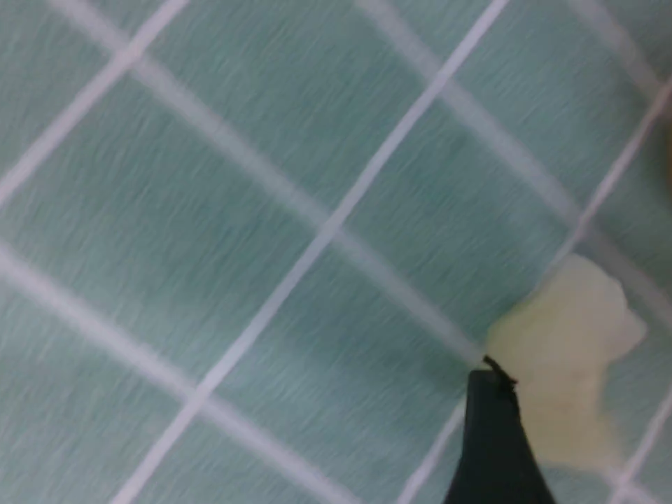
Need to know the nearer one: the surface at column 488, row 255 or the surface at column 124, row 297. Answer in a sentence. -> The surface at column 124, row 297 is closer to the camera.
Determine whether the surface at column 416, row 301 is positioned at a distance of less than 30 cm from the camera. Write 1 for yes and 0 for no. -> 1
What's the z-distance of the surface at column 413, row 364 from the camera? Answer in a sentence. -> It's 13.7 cm away.
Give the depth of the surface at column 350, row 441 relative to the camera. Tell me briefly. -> 13.2 cm.
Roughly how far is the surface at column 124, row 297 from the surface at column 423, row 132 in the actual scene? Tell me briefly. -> About 7.0 cm.
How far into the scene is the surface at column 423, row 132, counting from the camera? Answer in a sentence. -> Its depth is about 13.9 cm.
